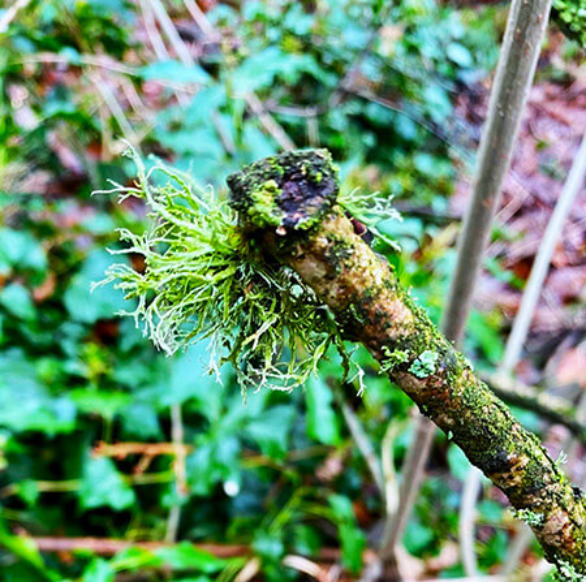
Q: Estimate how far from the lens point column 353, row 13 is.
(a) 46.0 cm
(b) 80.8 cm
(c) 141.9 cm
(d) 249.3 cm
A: (b)
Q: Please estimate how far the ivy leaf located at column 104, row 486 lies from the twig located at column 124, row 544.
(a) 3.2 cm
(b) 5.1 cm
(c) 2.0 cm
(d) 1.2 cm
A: (b)
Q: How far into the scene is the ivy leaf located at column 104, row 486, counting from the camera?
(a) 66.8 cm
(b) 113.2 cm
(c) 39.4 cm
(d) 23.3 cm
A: (a)
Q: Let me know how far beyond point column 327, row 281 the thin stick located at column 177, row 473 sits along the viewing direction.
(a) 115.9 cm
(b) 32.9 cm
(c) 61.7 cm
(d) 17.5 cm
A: (b)
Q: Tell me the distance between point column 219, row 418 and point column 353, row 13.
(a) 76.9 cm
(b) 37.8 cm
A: (b)
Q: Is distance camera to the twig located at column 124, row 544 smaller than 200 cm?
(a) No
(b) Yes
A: (b)
